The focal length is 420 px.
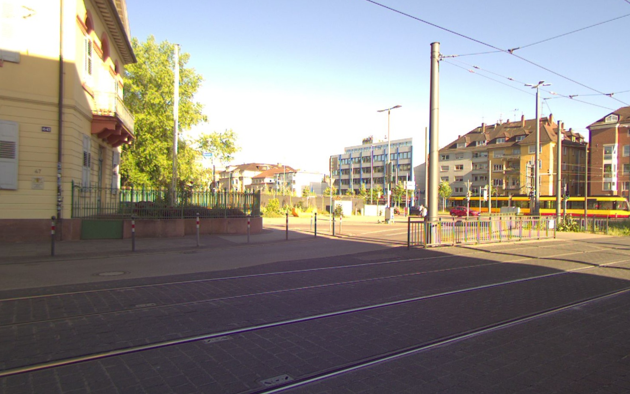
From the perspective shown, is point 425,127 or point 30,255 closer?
point 30,255

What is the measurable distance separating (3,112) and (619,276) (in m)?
16.7

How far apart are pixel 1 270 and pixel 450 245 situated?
1161cm

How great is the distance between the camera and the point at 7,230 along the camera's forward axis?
42.4 ft

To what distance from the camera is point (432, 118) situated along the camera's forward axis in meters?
13.8

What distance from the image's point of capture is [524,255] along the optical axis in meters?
11.4

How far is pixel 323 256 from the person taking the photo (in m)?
10.2

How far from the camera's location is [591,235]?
18428mm

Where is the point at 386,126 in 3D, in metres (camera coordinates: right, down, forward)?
(5.72, -5.41, 33.74)

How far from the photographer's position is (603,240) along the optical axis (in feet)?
53.5

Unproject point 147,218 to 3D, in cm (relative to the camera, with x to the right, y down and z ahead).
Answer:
(-610, 75, 1526)

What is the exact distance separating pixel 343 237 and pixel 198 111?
1975 inches

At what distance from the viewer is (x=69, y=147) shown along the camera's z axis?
1403cm

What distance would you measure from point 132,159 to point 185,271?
53785 millimetres

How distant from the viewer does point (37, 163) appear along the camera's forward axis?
1338 centimetres

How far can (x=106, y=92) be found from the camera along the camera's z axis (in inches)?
645

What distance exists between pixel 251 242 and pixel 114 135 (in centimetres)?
959

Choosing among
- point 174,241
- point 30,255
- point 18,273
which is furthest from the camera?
point 174,241

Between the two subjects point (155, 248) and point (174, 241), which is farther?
point (174, 241)

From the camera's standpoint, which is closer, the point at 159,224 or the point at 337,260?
the point at 337,260

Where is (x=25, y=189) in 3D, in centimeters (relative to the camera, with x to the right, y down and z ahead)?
(-915, -23, 1320)

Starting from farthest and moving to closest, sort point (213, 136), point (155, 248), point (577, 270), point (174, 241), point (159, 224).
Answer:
point (213, 136), point (159, 224), point (174, 241), point (155, 248), point (577, 270)

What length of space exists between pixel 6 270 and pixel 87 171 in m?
8.92
